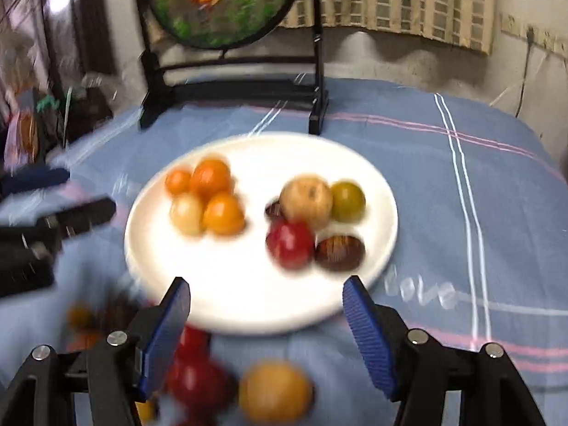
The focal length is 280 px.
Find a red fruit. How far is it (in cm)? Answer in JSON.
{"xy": [291, 241], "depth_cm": 21.0}
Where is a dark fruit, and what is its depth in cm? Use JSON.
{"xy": [339, 252], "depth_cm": 20.9}
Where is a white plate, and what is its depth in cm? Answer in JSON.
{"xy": [240, 293], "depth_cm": 21.9}
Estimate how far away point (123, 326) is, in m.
0.18
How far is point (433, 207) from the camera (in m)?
0.26
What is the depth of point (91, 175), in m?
0.39
